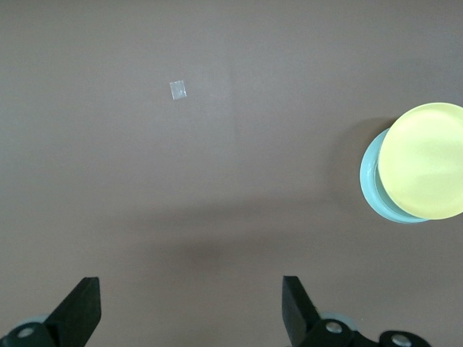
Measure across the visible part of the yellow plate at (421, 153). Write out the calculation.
True size ~ 16.9 cm
Edges: (420, 106), (420, 216)
Size in pixels = 216 - 106 = 110 px
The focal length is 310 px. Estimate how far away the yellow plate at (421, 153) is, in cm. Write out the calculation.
Depth = focal length * true size / size in pixels = 310 * 16.9 / 110 = 47.6 cm
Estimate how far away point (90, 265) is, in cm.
56.6
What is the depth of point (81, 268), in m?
0.567
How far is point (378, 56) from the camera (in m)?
0.524
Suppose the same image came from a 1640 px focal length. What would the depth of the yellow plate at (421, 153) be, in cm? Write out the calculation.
Depth = focal length * true size / size in pixels = 1640 * 16.9 / 110 = 252.0 cm
